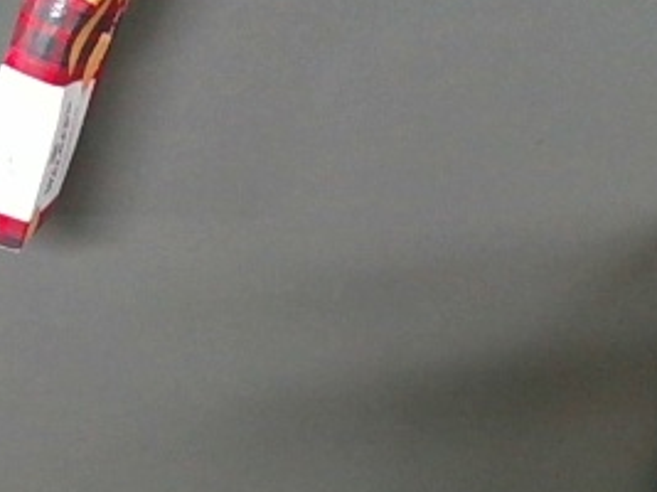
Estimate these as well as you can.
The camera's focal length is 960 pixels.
> How far away does the surface at x=178, y=119 sit from the point where this was shot? Say it as you would aloud.
Fifty-eight centimetres
> What's the depth of the surface at x=330, y=353 in this frame? Say it as you would aloud.
Sixty-three centimetres
> The surface at x=15, y=308 and the surface at x=178, y=119: distance? Say it as you would aloud.
Sixteen centimetres
> Camera distance of the surface at x=244, y=318? Say it as you would aloud.
Sixty-two centimetres
> Give me the direct distance from the surface at x=321, y=202 to the surface at x=451, y=200. Say it as you would aloud.
Eight centimetres
